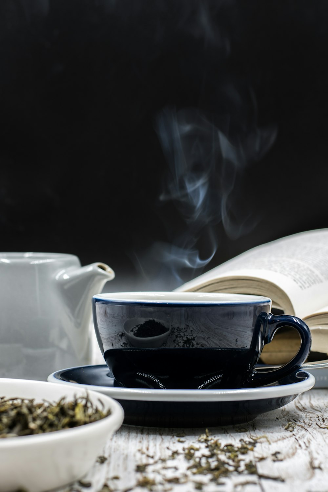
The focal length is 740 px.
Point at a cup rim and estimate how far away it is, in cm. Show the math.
Pixel: (181, 298)
Opposite edges: (92, 297), (271, 301)
Size in the image = √((271 − 92)² + (301 − 297)²) = 179 px
Physical size ≈ 11.0 cm
Depth = focal length × physical size / size in the image = 740 × 11.0 / 179 = 45.5 cm
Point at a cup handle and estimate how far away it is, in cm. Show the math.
Pixel: (268, 338)
Opposite edges: (268, 383), (293, 316)
Size in the image = √((293 − 268)² + (383 − 316)²) = 72 px
Physical size ≈ 4.3 cm
Depth = focal length × physical size / size in the image = 740 × 4.3 / 72 = 44.2 cm
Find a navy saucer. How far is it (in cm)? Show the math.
Pixel: (187, 400)
Opposite edges: (48, 379), (309, 388)
Size in the image = √((309 − 48)² + (388 − 379)²) = 261 px
Physical size ≈ 14.4 cm
Depth = focal length × physical size / size in the image = 740 × 14.4 / 261 = 40.8 cm
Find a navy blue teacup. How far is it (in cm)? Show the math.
Pixel: (190, 339)
Opposite edges: (97, 333), (309, 345)
Size in the image = √((309 − 97)² + (345 − 333)²) = 212 px
Physical size ≈ 12.3 cm
Depth = focal length × physical size / size in the image = 740 × 12.3 / 212 = 42.9 cm
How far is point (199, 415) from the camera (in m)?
0.407
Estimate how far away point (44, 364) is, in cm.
52.2
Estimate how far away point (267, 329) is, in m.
0.443
